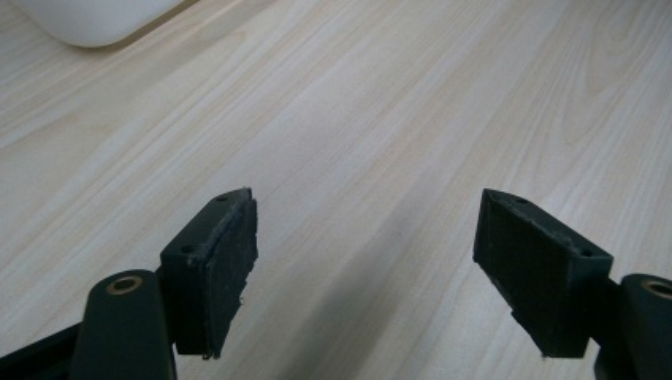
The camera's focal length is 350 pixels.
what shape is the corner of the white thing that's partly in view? rounded
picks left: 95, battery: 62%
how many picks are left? 95 picks
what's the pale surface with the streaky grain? a wood-grain tabletop or floor
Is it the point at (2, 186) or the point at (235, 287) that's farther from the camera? point at (2, 186)
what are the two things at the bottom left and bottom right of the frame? gripper fingers
